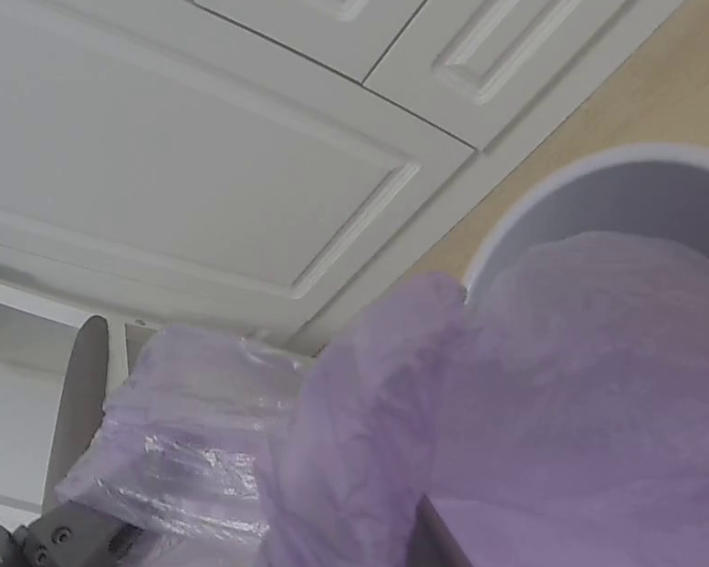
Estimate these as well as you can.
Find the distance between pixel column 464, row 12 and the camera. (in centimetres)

40.1cm

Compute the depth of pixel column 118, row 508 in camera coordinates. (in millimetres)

143mm

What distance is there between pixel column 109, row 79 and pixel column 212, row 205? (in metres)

0.194m

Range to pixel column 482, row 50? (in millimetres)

438mm

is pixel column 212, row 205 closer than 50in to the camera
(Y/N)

Y

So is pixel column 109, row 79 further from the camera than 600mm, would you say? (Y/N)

N

